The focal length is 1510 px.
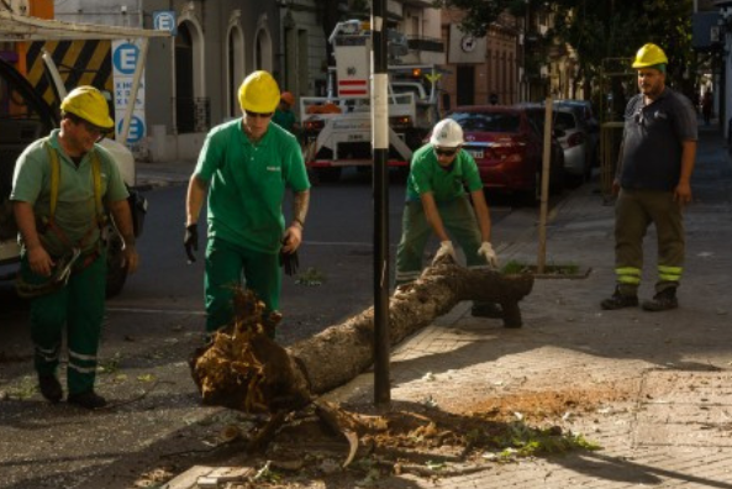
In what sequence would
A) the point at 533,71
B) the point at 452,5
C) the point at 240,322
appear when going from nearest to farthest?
the point at 240,322 < the point at 452,5 < the point at 533,71

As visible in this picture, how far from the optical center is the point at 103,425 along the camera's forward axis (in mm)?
7555

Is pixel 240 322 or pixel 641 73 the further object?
pixel 641 73

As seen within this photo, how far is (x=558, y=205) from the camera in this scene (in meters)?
22.6

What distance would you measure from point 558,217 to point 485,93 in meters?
58.0

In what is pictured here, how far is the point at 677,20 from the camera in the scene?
164ft

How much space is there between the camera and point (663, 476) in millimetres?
6193

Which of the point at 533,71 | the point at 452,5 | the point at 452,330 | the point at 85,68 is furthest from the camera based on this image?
the point at 533,71

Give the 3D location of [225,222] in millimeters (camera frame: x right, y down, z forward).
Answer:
(-745, -114, 7970)

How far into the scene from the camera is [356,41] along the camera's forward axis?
95.8 feet

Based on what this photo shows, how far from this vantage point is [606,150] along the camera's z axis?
2215 cm

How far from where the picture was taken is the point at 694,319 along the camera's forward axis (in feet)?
34.8

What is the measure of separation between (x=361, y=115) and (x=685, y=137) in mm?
15805

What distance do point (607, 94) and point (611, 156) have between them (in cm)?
188

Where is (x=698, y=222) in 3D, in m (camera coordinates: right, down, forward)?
(4.01, -0.26, 18.26)

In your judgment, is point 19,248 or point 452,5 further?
point 452,5

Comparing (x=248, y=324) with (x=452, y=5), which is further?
(x=452, y=5)

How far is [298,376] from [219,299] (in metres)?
1.03

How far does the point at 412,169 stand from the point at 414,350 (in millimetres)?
1416

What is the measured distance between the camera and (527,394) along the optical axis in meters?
7.98

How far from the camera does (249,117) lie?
7.85 meters

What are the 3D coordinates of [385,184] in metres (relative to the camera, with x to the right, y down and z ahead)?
(0.10, -0.29, 7.31)

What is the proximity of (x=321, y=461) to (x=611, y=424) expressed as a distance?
1.54m
